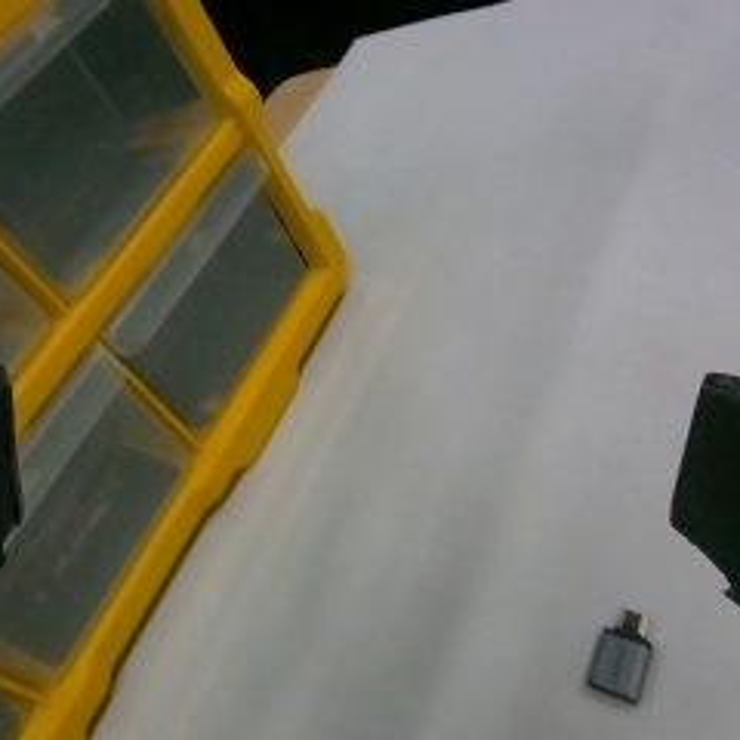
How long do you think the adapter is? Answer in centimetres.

2.6 centimeters.

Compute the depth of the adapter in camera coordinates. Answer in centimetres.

20.3 centimeters.

